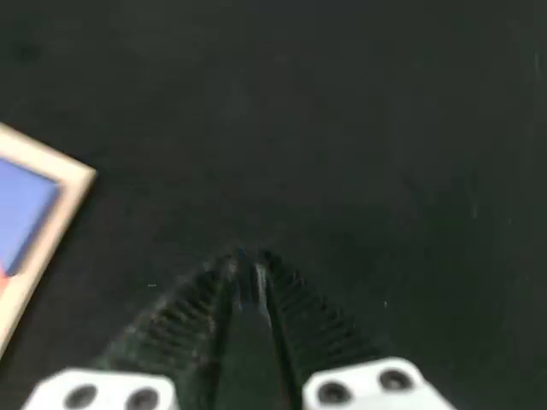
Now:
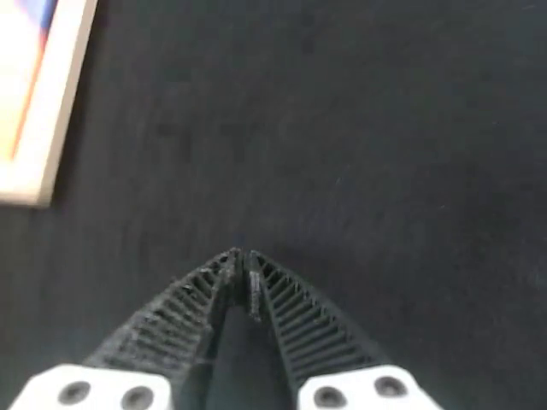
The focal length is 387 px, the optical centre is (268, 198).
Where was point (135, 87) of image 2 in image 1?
[61, 331]
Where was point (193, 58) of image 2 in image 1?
[113, 319]
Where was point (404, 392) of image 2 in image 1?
on the gripper
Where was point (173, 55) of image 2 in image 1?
[99, 313]
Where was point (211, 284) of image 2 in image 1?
on the gripper
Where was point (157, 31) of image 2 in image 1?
[93, 290]
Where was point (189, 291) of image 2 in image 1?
on the gripper
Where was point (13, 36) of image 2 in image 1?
out of view
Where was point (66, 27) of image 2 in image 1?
[19, 287]
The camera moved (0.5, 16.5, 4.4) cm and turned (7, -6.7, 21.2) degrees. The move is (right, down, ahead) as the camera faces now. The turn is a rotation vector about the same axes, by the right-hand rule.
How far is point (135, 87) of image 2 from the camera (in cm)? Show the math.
Match in image 1: (61, 331)
Lens distortion: small
Corrected for the turn = (61, 331) rotated by (-7, 6.7, -21.2) degrees = (175, 438)
Shift in y = 438 - 87 = 351 px
Pixels from centre = 438 - 198 = 240 px
Depth = (focal length * move down - pixels from centre * move ahead) / shift = (387 * 16.5 - 240 * 4.4) / 351 = (6385.5 - 1056) / 351 = 5329.5 / 351 = 15.2 cm
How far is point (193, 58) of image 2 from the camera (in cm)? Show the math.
Match in image 1: (113, 319)
Lens distortion: small
Corrected for the turn = (113, 319) rotated by (-7, 6.7, -21.2) degrees = (219, 409)
Shift in y = 409 - 58 = 351 px
Pixels from centre = 409 - 198 = 211 px
Depth = (focal length * move down - pixels from centre * move ahead) / shift = (387 * 16.5 - 211 * 4.4) / 351 = (6385.5 - 928.4) / 351 = 5457.1 / 351 = 15.5 cm
